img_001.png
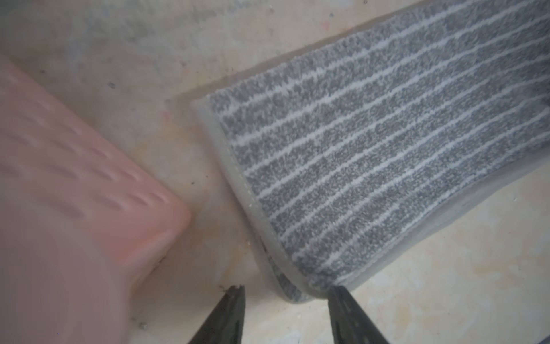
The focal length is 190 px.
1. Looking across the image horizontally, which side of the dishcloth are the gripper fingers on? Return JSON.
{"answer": "left"}
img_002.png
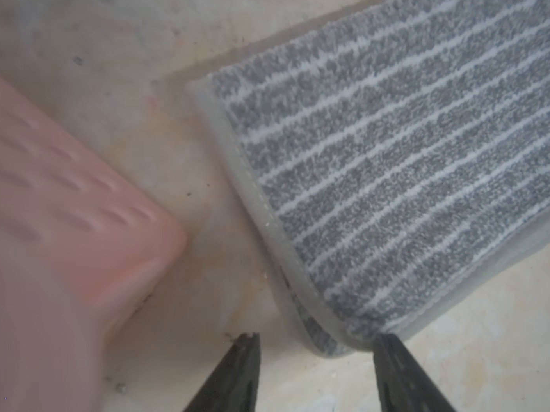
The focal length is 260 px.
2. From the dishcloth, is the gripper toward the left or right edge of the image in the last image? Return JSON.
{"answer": "left"}
